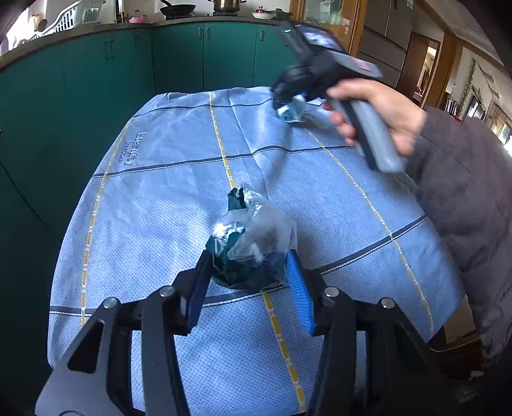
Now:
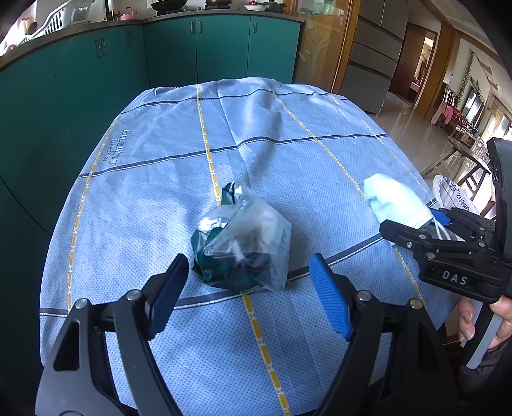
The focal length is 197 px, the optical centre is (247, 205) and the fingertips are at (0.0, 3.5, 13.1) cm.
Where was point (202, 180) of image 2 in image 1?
[220, 185]
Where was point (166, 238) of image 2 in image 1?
[187, 239]
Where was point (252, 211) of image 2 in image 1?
[266, 215]
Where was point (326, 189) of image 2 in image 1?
[336, 196]
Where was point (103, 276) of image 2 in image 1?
[122, 276]
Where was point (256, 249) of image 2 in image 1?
[273, 249]
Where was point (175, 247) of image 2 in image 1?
[197, 248]
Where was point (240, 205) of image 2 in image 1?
[253, 210]
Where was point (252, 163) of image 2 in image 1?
[268, 170]
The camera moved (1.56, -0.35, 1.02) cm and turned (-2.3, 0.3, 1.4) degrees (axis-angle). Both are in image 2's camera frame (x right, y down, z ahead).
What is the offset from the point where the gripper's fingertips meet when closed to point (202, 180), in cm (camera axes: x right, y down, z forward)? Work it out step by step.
Same point in image 1: (220, 185)
Lens distortion: too large to triangulate
Estimated depth ≈ 19.5 cm
Right of the camera ≈ -4.6 cm
Down from the camera ≈ -2.6 cm
From the fingertips = (right, down, depth) - fingertips = (-4.6, -2.6, 19.5) - (0.0, 3.5, 13.1) = (-4.6, -6.1, 6.4) cm
Would the fingertips close on that exact spot? no
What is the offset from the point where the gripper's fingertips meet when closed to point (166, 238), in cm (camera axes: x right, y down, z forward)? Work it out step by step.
Same point in image 1: (187, 239)
Lens distortion: too large to triangulate
Estimated depth ≈ 15.1 cm
Right of the camera ≈ -6.7 cm
Down from the camera ≈ 2.7 cm
From the fingertips = (right, down, depth) - fingertips = (-6.7, 2.7, 15.1) - (0.0, 3.5, 13.1) = (-6.7, -0.8, 2.0) cm
Would the fingertips close on that exact spot? no
